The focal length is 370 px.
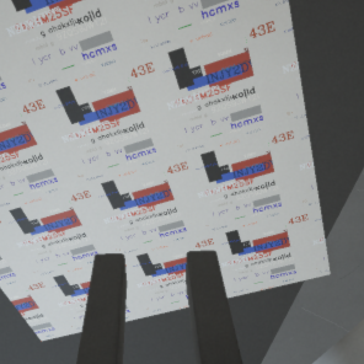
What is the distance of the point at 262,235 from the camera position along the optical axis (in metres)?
0.24

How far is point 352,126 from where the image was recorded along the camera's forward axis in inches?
7.83

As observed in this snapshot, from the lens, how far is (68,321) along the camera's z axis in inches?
10.60

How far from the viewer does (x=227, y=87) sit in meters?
0.18

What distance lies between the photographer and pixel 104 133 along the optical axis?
18.9 cm

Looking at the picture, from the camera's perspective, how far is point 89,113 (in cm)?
18.3

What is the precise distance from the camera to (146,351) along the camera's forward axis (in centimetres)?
29.4
